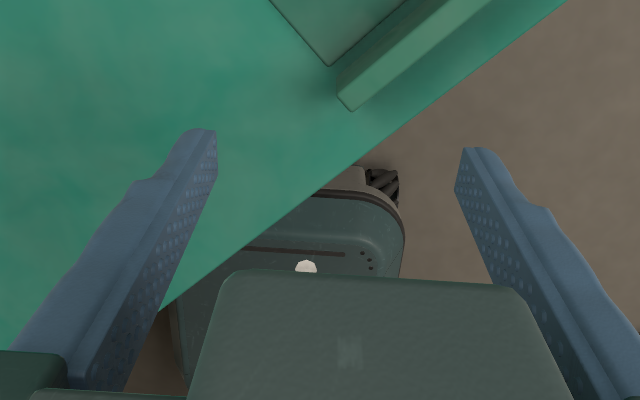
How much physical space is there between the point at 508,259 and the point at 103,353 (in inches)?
3.51

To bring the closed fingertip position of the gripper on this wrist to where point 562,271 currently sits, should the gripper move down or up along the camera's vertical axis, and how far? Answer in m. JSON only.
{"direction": "down", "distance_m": 0.029}

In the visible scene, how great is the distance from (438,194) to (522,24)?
2.998 feet

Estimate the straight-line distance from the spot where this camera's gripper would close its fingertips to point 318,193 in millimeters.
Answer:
762

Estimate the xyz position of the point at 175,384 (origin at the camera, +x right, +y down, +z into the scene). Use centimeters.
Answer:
(-43.1, 55.0, 148.2)

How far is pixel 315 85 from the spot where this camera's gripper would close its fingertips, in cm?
9.9

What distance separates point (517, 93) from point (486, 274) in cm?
46.7

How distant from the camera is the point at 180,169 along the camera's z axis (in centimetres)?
13.6

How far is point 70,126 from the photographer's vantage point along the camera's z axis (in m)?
0.270

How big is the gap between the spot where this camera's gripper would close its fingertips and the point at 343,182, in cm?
80.2

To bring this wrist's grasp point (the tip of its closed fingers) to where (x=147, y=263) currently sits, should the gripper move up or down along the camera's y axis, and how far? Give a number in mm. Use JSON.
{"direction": "down", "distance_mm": 26}

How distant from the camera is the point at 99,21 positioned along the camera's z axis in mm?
242

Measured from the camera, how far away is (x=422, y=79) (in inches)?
9.93

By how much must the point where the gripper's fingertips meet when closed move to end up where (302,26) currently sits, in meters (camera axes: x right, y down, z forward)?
(-0.015, -0.070, 0.071)

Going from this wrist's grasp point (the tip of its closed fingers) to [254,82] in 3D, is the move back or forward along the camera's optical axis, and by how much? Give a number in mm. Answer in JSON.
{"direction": "forward", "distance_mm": 87}

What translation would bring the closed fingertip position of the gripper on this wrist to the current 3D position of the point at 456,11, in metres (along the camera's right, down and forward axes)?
(0.050, -0.065, 0.037)

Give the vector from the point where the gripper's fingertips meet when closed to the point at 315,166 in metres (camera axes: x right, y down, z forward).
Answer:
(-0.009, -0.006, 0.111)

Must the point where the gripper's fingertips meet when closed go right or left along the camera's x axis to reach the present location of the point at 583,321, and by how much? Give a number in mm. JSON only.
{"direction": "right", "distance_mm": 43}

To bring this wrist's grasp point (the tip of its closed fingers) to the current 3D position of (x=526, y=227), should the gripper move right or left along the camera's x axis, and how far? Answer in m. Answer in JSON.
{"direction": "right", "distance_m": 0.044}

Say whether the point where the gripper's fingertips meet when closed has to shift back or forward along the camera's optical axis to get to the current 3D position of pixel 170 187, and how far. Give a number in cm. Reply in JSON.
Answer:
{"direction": "back", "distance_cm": 4.0}
